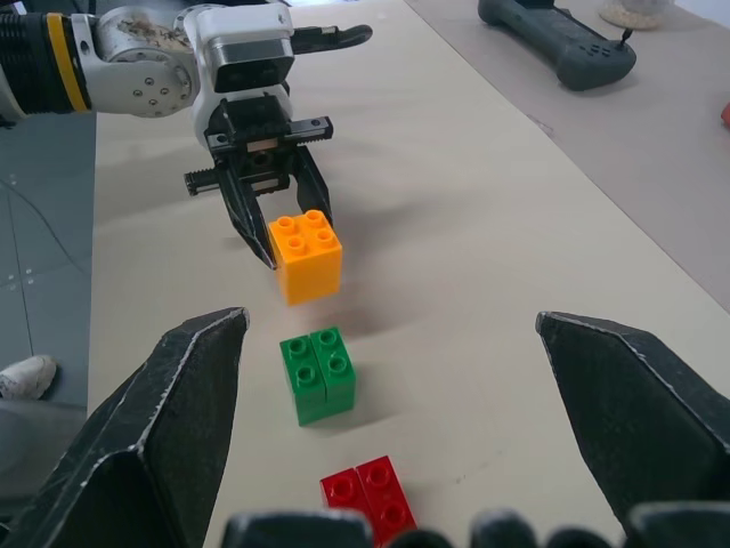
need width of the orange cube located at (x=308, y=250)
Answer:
3.2 cm
